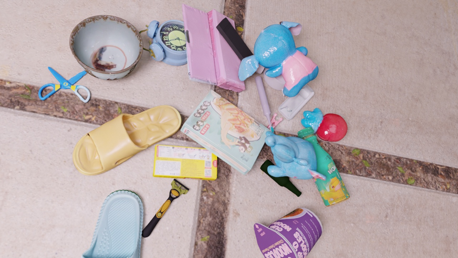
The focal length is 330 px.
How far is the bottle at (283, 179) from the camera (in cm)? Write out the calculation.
Edge pixels: (263, 163), (300, 195)
True size parallel to the image plane ≈ 12.6 cm
Size in the image = √((300 − 263)² + (195 − 163)²) = 49 px
Depth = focal length × true size / size in the image = 330 × 12.6 / 49 = 84.9 cm
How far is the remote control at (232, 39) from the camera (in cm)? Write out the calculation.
Edge pixels: (220, 21), (246, 57)
True size parallel to the image plane ≈ 12.2 cm
Size in the image = √((246 − 220)² + (57 − 21)²) = 44 px
Depth = focal length × true size / size in the image = 330 × 12.2 / 44 = 91.5 cm
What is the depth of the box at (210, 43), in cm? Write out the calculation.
Edge pixels: (183, 5), (243, 90)
True size parallel to the image plane ≈ 27.9 cm
Size in the image = √((243 − 183)² + (90 − 5)²) = 104 px
Depth = focal length × true size / size in the image = 330 × 27.9 / 104 = 88.5 cm
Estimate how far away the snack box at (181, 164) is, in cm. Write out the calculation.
Edge pixels: (153, 161), (217, 165)
True size parallel to the image plane ≈ 15.4 cm
Size in the image = √((217 − 153)² + (165 − 161)²) = 64 px
Depth = focal length × true size / size in the image = 330 × 15.4 / 64 = 79.4 cm
